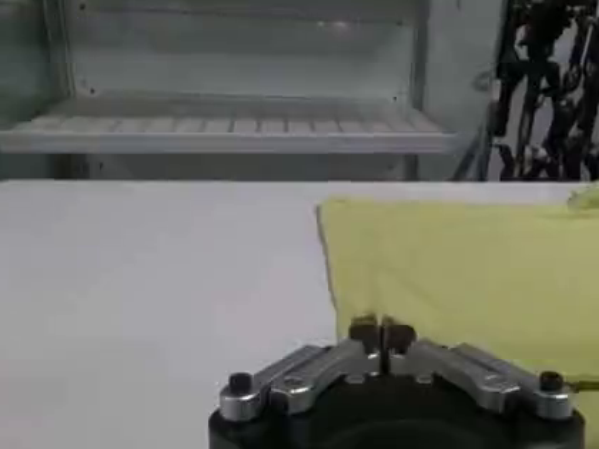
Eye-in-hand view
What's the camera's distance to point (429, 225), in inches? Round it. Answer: Looks like 16 in.
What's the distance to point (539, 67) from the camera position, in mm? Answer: Approximately 1042 mm.
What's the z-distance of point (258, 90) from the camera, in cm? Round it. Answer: Close to 127 cm.
